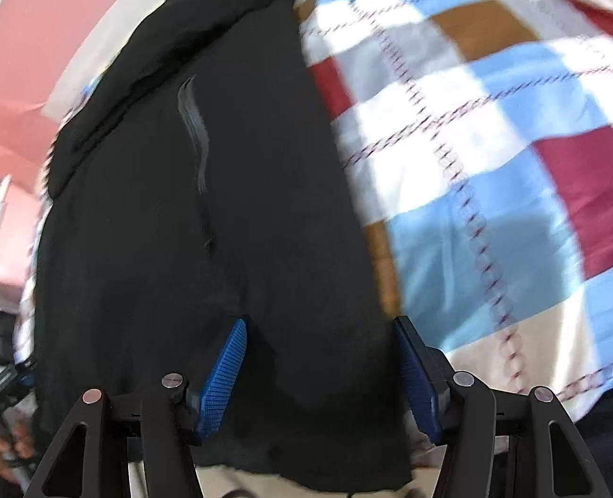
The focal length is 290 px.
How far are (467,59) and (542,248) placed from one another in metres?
0.126

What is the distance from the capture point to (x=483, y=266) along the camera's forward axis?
0.098 metres

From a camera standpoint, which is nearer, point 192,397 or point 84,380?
point 192,397

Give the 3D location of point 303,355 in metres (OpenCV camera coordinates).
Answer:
(-0.001, 0.042, 0.111)

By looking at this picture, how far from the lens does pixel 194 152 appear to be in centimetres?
17.1

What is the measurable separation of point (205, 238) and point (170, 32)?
266 mm

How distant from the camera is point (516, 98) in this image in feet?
0.355

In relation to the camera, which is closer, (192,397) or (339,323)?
(192,397)

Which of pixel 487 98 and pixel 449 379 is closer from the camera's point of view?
pixel 449 379

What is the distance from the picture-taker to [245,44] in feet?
0.613

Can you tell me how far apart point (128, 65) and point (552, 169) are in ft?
1.293

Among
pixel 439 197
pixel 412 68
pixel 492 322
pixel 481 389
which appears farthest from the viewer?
pixel 412 68

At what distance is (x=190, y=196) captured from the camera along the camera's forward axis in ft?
0.521

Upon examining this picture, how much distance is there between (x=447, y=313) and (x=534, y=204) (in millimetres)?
59

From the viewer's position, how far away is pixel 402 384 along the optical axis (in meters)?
0.097

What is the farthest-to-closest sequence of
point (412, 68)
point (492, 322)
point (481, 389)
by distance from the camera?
point (412, 68)
point (492, 322)
point (481, 389)

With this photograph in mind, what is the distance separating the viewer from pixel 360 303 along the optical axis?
110mm

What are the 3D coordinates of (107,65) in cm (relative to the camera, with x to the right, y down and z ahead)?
(-67.6, -61.3, 66.1)

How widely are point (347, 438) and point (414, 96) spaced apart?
17.4 cm

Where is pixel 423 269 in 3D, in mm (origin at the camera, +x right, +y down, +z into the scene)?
(47, 8, 110)

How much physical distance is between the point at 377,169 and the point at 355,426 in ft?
0.383

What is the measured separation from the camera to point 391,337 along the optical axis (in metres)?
0.104

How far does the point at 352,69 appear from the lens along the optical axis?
17.0 centimetres
